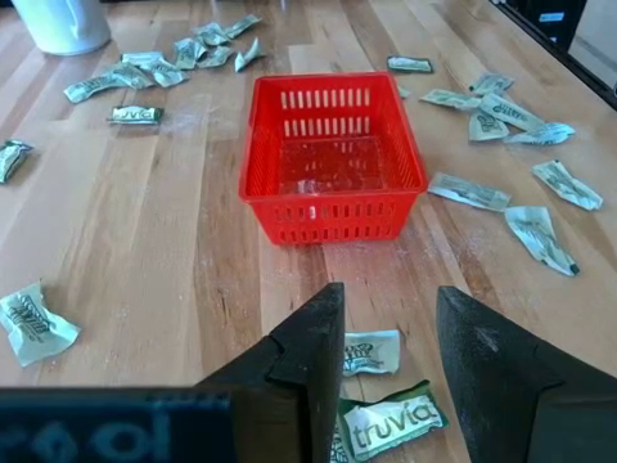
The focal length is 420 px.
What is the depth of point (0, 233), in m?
0.300
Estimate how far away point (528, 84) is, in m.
0.453
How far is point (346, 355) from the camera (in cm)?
23.3
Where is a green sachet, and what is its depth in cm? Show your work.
Pixel: (383, 423)
Edges: (341, 434), (431, 396)
Span in pixels = √((431 − 341)² + (434 − 396)²) = 98 px
Actual span ≈ 4.9 cm
Distance = focal length × actual span ÷ span in pixels = 420 × 4.9 ÷ 98 = 21.0 cm
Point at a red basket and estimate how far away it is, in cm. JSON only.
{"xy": [339, 203], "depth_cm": 25.3}
